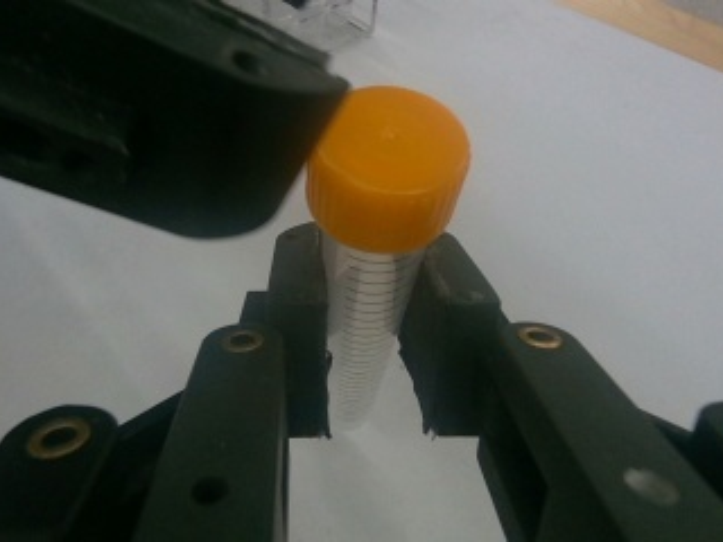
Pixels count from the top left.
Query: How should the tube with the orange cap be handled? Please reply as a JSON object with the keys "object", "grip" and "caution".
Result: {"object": "tube with orange cap", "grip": "hold the body gently from both sides, below the cap", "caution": "keep it upright and avoid squeezing too hard"}
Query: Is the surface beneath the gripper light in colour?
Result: Yes, it is light.
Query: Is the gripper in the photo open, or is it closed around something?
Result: The gripper appears to be closed around the capped tube, with a jaw on either side of it.
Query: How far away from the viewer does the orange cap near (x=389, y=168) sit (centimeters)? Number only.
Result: 5.4
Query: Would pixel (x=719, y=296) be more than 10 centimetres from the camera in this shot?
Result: Yes.
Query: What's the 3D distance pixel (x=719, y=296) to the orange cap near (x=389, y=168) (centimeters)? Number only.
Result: 22.2
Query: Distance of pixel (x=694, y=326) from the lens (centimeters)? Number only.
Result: 20.9
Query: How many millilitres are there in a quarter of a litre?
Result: There are 250 millilitres in a quarter of a litre.
